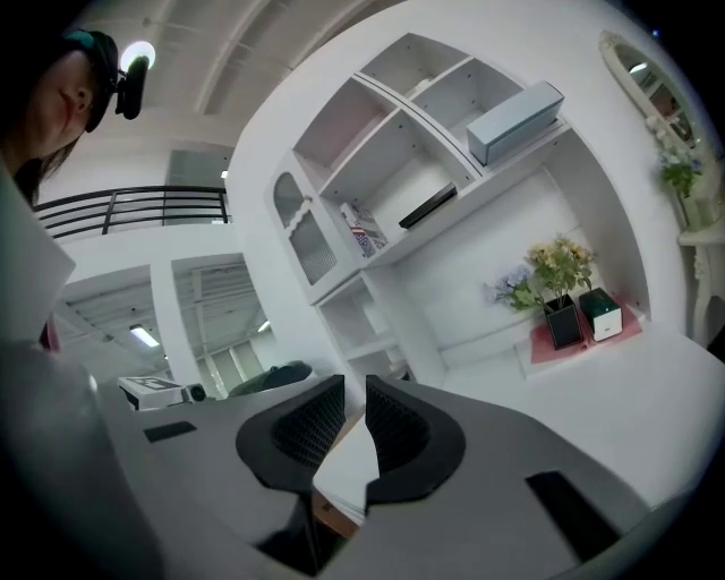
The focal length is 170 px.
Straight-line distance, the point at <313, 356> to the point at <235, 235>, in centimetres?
176 cm
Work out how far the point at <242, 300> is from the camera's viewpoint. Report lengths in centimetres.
314 cm
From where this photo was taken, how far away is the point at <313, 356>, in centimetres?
126 cm
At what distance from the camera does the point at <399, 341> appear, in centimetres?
52 cm
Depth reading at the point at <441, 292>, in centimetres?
64 cm
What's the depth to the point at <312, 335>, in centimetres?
121 cm
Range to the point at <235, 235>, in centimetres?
179 cm
